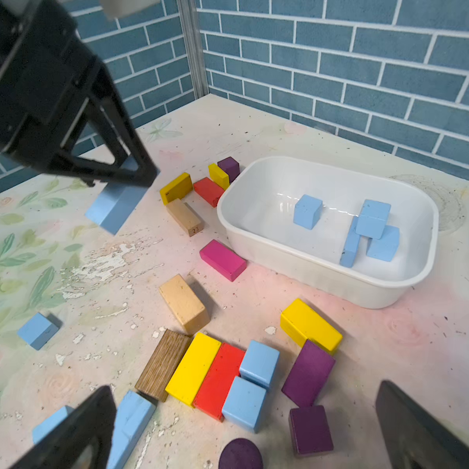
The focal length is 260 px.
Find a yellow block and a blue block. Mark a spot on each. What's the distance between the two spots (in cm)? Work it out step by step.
Yellow block: pixel (184, 385), depth ≈ 25.2 cm
Blue block: pixel (262, 357), depth ≈ 24.9 cm
Difference across the image ≈ 7.9 cm
Depth difference = 25.2 − 24.9 = 0.3 cm
Straight-line distance = √(difference across the image² + depth difference²) = √(7.9² + 0.3²) = 7.9 cm
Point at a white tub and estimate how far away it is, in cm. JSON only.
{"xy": [301, 253], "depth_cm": 28.1}
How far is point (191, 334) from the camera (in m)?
0.297
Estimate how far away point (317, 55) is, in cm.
52.5
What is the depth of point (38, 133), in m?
0.137
